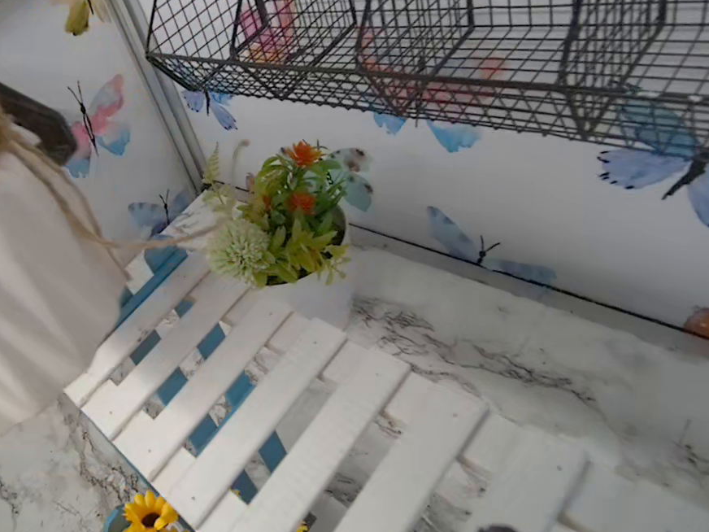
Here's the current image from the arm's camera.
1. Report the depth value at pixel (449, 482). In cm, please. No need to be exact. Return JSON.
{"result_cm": 23}
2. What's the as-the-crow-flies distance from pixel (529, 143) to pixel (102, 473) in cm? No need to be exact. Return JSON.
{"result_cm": 51}
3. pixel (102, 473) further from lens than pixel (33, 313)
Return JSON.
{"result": true}
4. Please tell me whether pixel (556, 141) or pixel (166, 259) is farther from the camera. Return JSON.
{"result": "pixel (556, 141)"}
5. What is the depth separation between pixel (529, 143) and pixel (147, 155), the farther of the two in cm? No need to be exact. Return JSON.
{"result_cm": 25}
